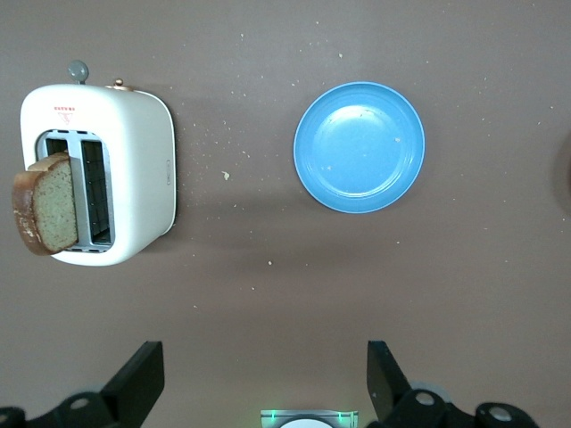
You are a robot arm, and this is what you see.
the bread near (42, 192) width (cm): 6.8
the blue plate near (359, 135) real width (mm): 198
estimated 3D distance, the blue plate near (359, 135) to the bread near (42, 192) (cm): 42.1
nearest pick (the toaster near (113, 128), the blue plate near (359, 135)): toaster
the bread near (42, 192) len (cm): 10.2
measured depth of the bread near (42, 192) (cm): 36.3
